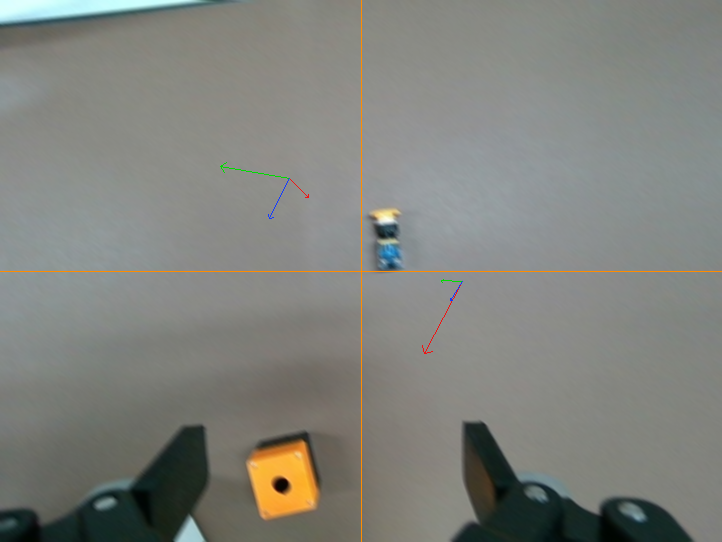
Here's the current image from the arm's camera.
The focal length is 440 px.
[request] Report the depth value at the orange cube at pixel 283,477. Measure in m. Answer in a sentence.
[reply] I'd estimate 0.550 m.
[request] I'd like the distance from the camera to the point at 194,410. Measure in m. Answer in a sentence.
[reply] The camera is 0.615 m from the point at 194,410.
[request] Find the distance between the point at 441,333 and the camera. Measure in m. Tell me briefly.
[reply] Depth: 0.602 m.
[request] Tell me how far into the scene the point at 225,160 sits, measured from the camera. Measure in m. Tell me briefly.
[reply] About 0.597 m from the camera.
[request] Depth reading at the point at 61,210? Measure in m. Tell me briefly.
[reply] About 0.606 m from the camera.
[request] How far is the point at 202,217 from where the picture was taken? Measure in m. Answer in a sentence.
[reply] I'd estimate 0.602 m.
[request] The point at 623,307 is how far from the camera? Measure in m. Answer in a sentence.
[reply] I'd estimate 0.593 m.
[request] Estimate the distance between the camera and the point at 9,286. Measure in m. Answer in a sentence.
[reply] I'd estimate 0.613 m.
